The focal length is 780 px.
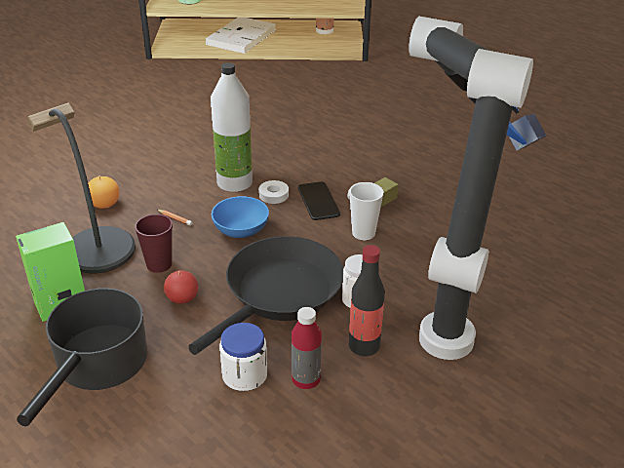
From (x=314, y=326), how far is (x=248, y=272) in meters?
0.356

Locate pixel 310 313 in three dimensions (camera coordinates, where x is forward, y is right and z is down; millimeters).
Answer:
(1315, -2, 135)

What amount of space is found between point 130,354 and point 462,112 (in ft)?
4.137

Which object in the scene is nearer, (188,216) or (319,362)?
(319,362)

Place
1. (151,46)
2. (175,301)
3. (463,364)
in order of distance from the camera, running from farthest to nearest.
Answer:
(151,46) → (175,301) → (463,364)

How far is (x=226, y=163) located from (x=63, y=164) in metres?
0.452

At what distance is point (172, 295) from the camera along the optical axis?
1534mm

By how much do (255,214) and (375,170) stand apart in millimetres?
366

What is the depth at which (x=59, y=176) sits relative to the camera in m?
1.931

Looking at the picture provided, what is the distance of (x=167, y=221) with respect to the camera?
64.02 inches

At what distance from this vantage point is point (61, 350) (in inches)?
52.59

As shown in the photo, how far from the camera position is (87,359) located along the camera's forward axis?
52.55 inches

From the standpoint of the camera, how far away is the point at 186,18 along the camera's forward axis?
274.7 centimetres

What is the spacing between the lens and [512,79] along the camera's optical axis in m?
1.208

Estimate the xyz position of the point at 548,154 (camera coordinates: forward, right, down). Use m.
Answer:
(2.042, 0.623, -0.209)

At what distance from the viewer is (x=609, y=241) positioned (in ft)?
5.735

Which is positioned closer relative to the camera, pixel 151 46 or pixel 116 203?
pixel 116 203

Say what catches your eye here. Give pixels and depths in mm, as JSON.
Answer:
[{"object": "box", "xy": [527, 131], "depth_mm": 1695}, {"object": "bowl", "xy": [240, 216], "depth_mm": 1793}]
